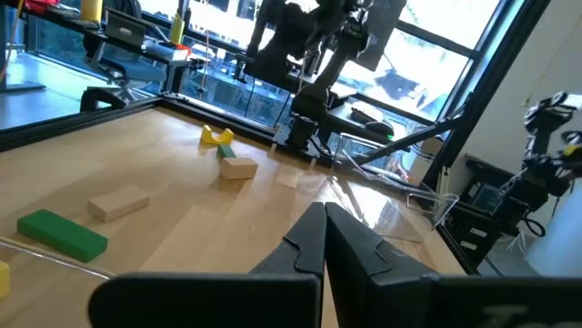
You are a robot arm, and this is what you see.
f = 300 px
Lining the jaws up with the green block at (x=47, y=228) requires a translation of 247 millimeters to the left and 95 millimeters down.
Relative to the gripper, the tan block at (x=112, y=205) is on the left.
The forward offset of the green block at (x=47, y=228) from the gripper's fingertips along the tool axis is 145 millimeters.
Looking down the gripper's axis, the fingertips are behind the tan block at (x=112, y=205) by 204 millimeters.
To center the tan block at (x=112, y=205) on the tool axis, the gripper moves 220 millimeters to the left and 102 millimeters down.
